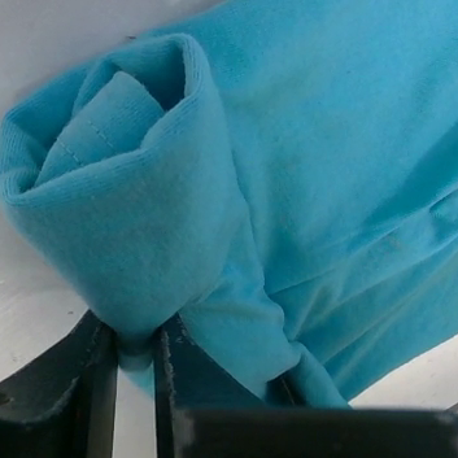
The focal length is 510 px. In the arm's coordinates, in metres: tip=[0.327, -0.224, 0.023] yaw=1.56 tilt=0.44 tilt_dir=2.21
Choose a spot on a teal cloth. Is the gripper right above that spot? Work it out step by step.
Teal cloth: at (321, 166)
Spot straight below the gripper: (138, 307)
Error right in the image ≈ 0.062 m
Error up in the image ≈ 0.031 m
Image right, in the arm's axes = (cos(yaw), sin(yaw)) = (cos(1.56), sin(1.56)) = (0.011, 1.000)
Image up, in the arm's axes = (-sin(yaw), cos(yaw)) = (-1.000, 0.011)
Move = error right × image right + error up × image up = 0.062 × (0.011, 1.000) + 0.031 × (-1.000, 0.011) = (-0.030, 0.062) m
Target = tip + move = (0.327, -0.224) + (-0.030, 0.062) = (0.297, -0.162) m
Distance to move = √((-0.030)² + 0.062²) = 0.069 m
Lined up (within 0.02 m)? 0.069 ≥ 0.02, so no
